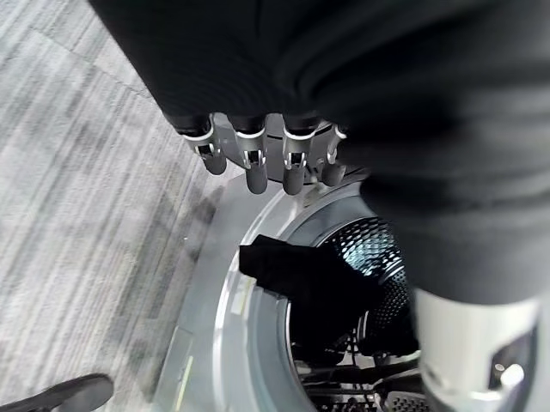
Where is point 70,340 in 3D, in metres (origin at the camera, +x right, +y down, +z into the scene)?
(-0.398, 0.225, 0.510)

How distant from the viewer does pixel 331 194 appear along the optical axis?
0.43 metres

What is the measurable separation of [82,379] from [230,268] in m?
0.34

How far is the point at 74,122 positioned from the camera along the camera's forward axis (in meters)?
0.52

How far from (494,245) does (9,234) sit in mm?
649

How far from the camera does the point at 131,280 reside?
22.85 inches

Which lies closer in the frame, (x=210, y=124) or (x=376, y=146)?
(x=376, y=146)

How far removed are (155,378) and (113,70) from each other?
672 millimetres

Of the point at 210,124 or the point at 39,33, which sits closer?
the point at 210,124

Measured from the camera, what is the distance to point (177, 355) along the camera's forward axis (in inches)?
21.36

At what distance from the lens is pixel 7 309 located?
45.3 centimetres

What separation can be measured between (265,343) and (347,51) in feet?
1.32

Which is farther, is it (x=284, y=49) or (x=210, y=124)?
(x=210, y=124)

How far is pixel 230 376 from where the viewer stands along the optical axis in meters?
0.39

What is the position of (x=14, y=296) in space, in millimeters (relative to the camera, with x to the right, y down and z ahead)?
(-458, 129, 460)

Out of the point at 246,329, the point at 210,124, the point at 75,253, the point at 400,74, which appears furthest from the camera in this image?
the point at 75,253

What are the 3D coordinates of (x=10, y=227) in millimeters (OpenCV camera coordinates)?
(-463, 9, 460)

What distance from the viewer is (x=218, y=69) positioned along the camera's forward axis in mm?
77

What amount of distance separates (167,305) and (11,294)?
266mm

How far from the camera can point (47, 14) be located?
0.50m

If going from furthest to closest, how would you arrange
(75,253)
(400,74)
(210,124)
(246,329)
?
(75,253) → (246,329) → (210,124) → (400,74)

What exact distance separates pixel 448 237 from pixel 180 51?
0.09 meters

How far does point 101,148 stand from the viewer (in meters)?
0.55
